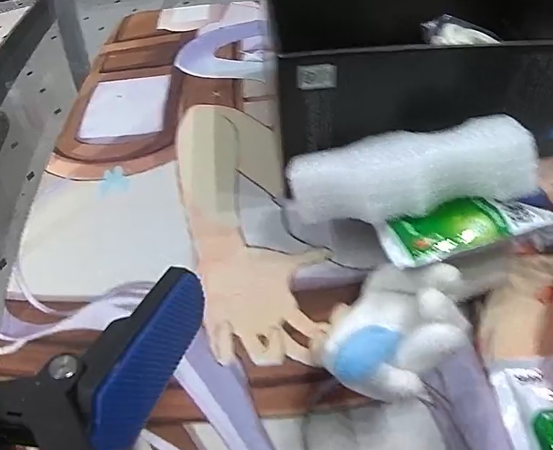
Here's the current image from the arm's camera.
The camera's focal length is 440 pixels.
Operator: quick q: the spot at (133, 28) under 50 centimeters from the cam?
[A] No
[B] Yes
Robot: B
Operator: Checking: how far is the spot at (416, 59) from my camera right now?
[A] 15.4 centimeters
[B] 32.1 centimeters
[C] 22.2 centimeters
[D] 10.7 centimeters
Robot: A
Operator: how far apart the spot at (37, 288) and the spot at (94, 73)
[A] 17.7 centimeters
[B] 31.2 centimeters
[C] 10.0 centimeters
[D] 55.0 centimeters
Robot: A
